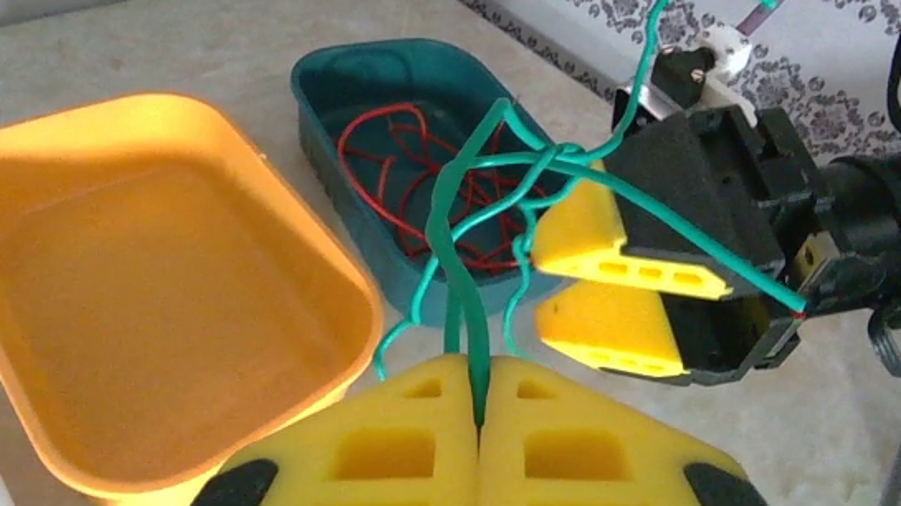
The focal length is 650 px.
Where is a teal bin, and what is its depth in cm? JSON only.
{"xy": [339, 83], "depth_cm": 52.5}
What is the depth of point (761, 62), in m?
0.633
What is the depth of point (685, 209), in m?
0.200
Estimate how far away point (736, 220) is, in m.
0.202
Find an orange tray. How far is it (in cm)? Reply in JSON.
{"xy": [166, 308], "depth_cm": 37.9}
